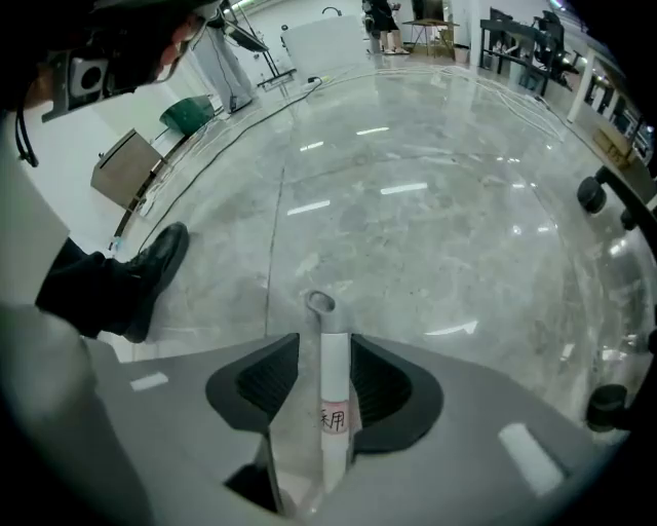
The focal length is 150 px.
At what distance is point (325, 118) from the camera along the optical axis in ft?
1.077

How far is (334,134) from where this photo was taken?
29.5 cm

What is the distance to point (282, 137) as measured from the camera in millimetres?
351

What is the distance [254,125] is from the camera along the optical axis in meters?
0.458

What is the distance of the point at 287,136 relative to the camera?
0.346 meters

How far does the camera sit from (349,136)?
27.8 cm

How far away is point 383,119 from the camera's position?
27.3 centimetres

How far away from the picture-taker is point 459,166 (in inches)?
7.57
